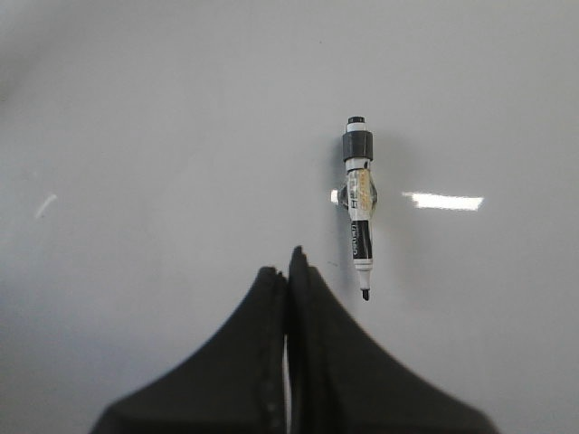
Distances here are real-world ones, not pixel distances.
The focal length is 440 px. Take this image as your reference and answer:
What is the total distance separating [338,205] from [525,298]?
160mm

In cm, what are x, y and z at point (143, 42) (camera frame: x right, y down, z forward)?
(-12.1, -12.8, 36.8)

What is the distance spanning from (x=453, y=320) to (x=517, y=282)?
58 millimetres

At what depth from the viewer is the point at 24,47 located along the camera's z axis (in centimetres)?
36.9

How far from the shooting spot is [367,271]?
0.33 meters

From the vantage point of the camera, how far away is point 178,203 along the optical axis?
0.36 m

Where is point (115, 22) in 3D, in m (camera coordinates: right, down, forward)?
(-0.144, -0.144, 0.369)

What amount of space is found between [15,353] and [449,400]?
389 millimetres

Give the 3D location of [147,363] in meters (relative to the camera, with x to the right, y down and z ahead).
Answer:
(-0.112, 0.130, 0.350)

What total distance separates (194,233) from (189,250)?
0.044ft

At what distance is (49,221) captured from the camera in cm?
36.0

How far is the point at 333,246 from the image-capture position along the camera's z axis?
1.158 feet

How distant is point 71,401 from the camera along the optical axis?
1.150 ft

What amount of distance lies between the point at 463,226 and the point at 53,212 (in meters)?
0.33

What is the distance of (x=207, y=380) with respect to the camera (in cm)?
6.6

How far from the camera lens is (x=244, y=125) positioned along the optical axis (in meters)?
0.36

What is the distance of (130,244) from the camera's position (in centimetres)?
35.7

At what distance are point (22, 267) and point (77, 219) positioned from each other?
58 millimetres
